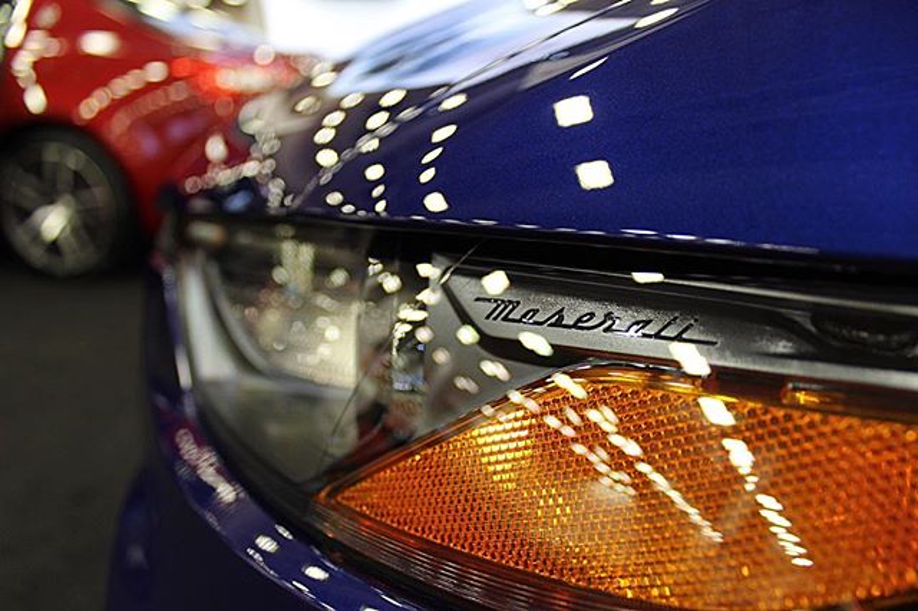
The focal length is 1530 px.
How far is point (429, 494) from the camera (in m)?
0.454
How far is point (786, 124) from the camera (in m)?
0.415
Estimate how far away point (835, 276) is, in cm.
39.9
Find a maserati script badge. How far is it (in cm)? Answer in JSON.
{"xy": [595, 323], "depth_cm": 42.7}
